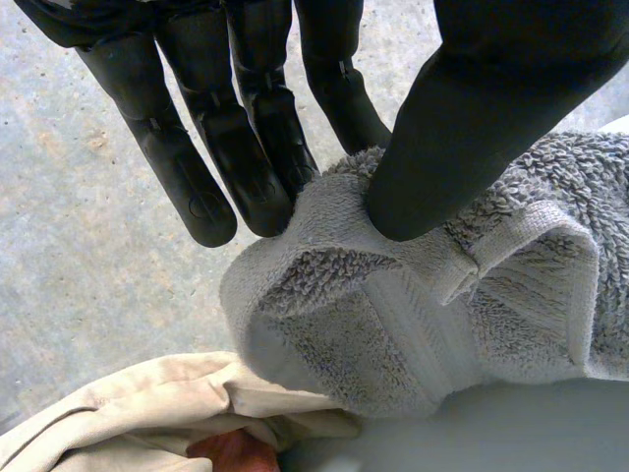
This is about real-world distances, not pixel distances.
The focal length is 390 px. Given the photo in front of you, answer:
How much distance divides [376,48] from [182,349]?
1.943 ft

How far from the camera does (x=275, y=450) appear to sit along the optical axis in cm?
31.0

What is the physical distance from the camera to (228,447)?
10.88 inches

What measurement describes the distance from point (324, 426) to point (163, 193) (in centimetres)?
42.0

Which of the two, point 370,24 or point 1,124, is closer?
point 1,124

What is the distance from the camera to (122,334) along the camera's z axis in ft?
1.846

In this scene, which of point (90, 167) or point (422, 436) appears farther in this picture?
point (90, 167)

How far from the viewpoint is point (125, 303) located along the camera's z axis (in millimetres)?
563

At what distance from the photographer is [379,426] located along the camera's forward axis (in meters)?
0.304

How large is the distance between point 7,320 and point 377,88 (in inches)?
26.16

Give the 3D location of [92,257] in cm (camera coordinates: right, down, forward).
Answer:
(-32.0, 2.6, 55.1)

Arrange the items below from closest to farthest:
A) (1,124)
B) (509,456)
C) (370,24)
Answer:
(509,456) → (1,124) → (370,24)

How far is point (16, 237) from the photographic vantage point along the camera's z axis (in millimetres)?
526

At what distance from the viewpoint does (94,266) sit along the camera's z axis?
552 mm

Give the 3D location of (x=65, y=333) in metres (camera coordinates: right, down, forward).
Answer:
(-0.355, 0.134, 0.543)

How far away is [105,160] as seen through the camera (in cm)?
55.5

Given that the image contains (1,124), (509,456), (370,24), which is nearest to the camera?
(509,456)

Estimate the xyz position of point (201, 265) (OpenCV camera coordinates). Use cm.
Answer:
(-17.4, 3.9, 59.2)

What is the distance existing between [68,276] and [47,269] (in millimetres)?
28

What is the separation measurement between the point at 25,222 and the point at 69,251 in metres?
0.067

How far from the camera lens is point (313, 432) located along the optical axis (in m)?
0.307

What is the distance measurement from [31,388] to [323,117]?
590 mm
